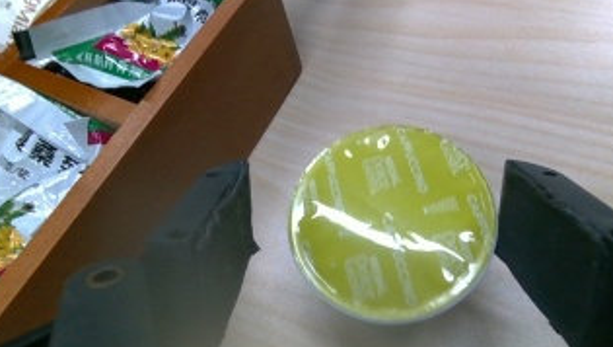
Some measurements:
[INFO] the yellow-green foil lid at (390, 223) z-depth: 9 cm.
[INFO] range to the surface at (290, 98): 18 cm.
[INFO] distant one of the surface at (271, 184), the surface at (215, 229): The surface at (271, 184).
